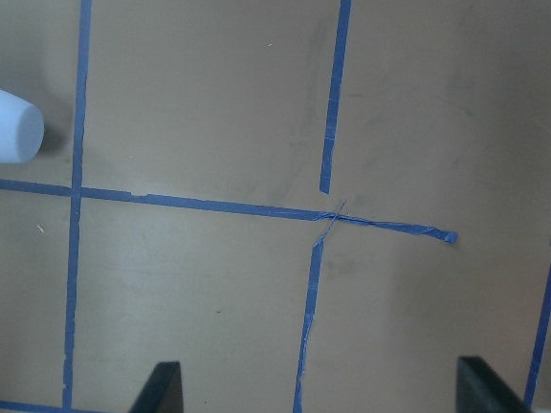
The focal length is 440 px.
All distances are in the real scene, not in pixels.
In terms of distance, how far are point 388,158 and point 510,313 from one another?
0.656 ft

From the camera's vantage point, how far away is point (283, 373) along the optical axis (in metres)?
0.46

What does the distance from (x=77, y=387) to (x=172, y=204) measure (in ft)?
0.73

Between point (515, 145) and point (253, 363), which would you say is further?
point (253, 363)

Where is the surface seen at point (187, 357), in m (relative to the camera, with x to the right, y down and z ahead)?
(-0.090, 0.155, 0.458)

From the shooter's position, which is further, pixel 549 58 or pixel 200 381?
pixel 200 381

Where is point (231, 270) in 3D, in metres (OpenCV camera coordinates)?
(-0.044, 0.064, 0.445)

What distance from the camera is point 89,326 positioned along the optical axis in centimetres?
45.7

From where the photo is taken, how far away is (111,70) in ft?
1.39

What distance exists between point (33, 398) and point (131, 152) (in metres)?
0.28

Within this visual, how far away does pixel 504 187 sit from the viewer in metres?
0.42

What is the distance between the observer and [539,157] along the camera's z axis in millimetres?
420

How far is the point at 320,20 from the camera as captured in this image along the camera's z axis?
0.41m

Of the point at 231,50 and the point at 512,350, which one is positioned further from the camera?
the point at 512,350

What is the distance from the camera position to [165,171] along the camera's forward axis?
17.08 inches

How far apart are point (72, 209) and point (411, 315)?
355 mm

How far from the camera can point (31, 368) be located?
46.6 centimetres

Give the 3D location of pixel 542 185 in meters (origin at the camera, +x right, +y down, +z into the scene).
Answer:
(0.258, -0.020, 0.424)

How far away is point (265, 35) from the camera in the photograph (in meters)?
0.41

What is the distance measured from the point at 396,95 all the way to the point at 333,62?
0.07 m

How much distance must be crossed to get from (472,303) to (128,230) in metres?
0.35
